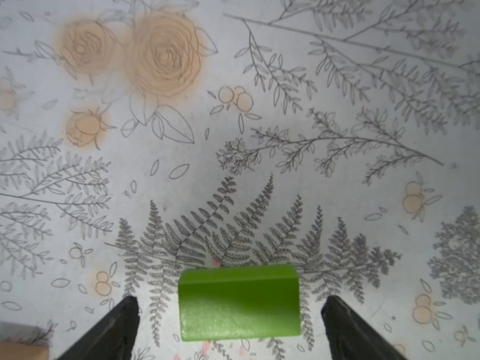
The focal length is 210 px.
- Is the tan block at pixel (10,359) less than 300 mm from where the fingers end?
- Yes
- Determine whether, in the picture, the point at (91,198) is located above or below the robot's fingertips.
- Above
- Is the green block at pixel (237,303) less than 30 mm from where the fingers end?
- Yes
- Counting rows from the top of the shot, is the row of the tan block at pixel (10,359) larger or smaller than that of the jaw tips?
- Larger
